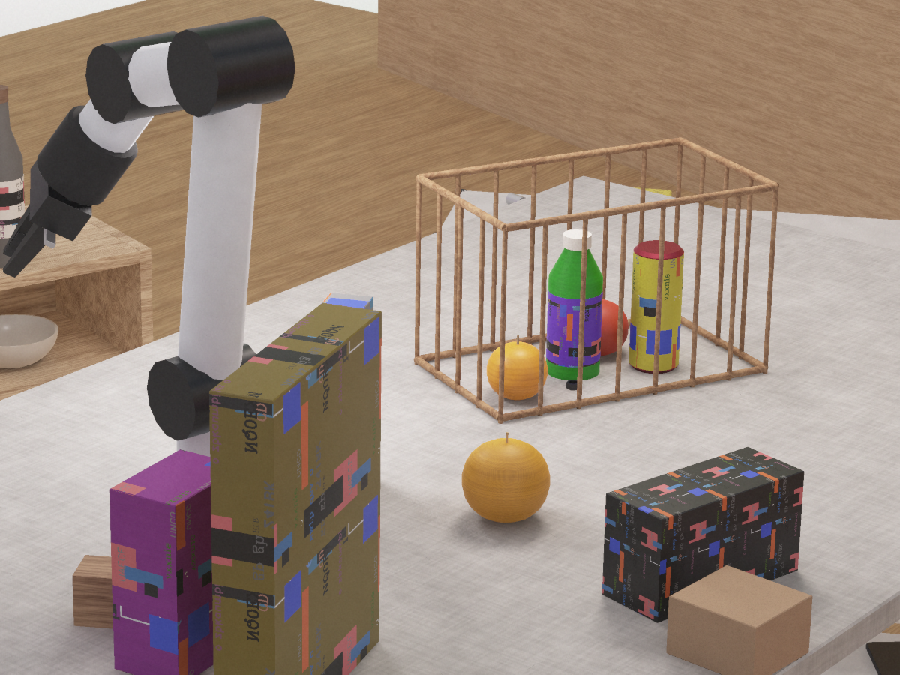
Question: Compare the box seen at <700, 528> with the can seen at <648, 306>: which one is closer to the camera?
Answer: Going with the box.

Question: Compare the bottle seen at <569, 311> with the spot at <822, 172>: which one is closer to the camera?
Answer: Going with the bottle seen at <569, 311>.

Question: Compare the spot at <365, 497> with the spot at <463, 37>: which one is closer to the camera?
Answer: Going with the spot at <365, 497>.

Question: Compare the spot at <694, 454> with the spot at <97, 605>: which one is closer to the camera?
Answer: Going with the spot at <97, 605>.

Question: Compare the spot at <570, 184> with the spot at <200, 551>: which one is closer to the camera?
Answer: Going with the spot at <200, 551>.

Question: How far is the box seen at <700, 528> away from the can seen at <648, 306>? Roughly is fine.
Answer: About 0.6 m, straight-line.

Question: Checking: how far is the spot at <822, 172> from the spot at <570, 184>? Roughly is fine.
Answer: 3.3 m

